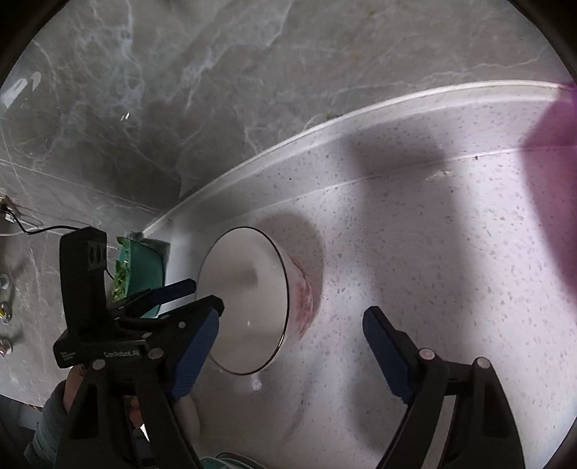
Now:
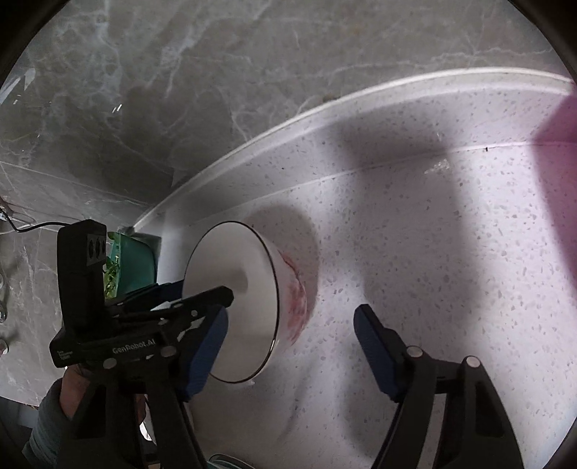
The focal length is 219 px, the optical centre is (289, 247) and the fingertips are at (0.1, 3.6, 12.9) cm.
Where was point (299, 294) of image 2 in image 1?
[305, 292]
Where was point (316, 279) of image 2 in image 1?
[320, 280]
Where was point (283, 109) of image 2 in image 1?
[291, 126]
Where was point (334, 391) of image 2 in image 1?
[338, 384]
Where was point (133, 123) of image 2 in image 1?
[151, 134]
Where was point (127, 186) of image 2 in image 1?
[139, 193]
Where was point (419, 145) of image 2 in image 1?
[414, 157]
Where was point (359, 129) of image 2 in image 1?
[359, 144]
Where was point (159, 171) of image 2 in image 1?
[172, 179]
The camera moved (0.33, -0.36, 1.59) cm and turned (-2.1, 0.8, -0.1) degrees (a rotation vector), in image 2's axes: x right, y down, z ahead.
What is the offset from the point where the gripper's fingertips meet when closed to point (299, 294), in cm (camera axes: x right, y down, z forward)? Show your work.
Same point in image 1: (305, 292)
Lens distortion: small
With the camera's turn undone = (305, 292) rotated by (2.1, -0.8, 0.1) degrees = (302, 284)
Disparity in y = 284 − 294 = -10 px
Pixels from centre = 284 − 247 = 37 px
Depth = (focal length × move down − pixels from centre × move ahead) ÷ disparity = (219 × (-0.36) − 37 × 1.59) ÷ (-10) = (-78.84 − 58.83) ÷ (-10) = -137.67 ÷ (-10) = 13.8 cm
Right of the camera = (x − centre x) × depth ÷ focal length = (299 − 289) × 13.8 ÷ 219 = 0.6 cm
Down from the camera = (y − centre y) × depth ÷ focal length = (294 − 247) × 13.8 ÷ 219 = 3.0 cm
From the fingertips = (right, down, depth) − fingertips = (0.6, 3.0, 13.8) − (0.1, 3.6, 12.9) = (0.5, -0.6, 0.9) cm
If I closed now, would that point be between the fingertips? maybe
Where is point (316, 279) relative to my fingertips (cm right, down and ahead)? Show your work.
Same point in image 1: (320, 280)
Lens distortion: small
With the camera's turn undone = (320, 280) rotated by (2.1, -0.8, 0.1) degrees = (317, 272)
Disparity in y = 272 − 279 = -7 px, too small to triangulate
Depth by eye ≈ 16.4 cm
Right of the camera = (x − centre x) × depth ÷ focal length = (316 − 289) × 16.4 ÷ 219 = 2.0 cm
Down from the camera = (y − centre y) × depth ÷ focal length = (279 − 247) × 16.4 ÷ 219 = 2.4 cm
From the fingertips = (right, down, depth) − fingertips = (2.0, 2.4, 16.4) − (0.1, 3.6, 12.9) = (1.9, -1.2, 3.5) cm
If I closed now, would that point be between the fingertips? no
